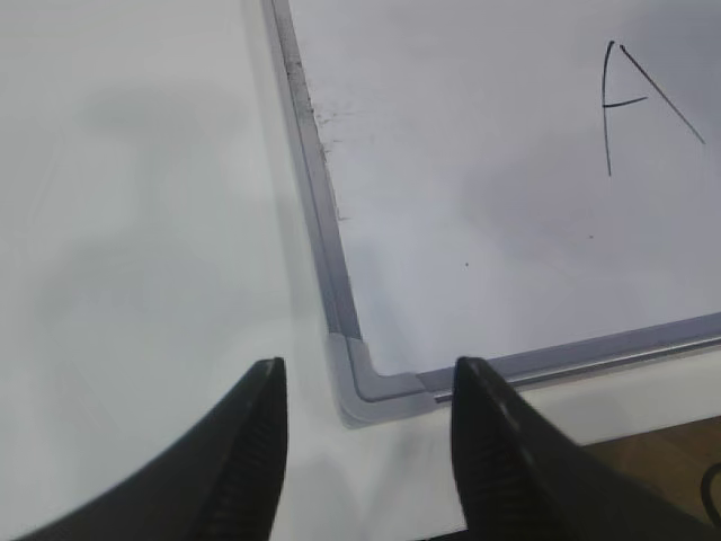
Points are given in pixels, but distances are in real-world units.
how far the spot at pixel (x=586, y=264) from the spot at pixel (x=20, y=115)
35.2cm
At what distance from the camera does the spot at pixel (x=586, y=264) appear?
31.8cm
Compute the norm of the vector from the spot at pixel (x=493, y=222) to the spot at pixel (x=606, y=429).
12.5cm
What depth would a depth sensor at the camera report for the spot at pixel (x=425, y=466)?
27.9cm
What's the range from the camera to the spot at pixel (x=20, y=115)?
34.6cm
